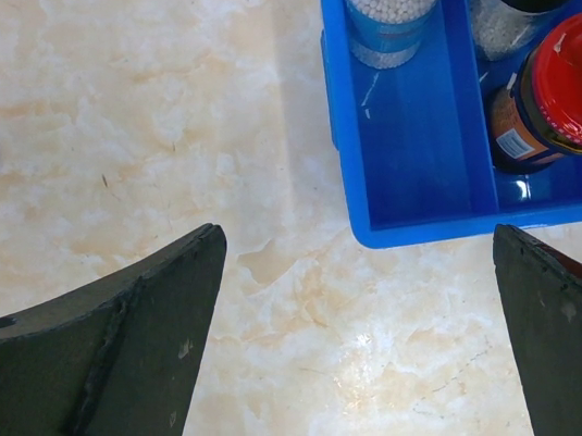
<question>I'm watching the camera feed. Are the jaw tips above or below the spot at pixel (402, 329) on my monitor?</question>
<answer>Above.</answer>
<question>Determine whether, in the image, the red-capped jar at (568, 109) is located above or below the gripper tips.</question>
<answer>Above.</answer>
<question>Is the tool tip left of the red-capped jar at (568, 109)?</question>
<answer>Yes.</answer>
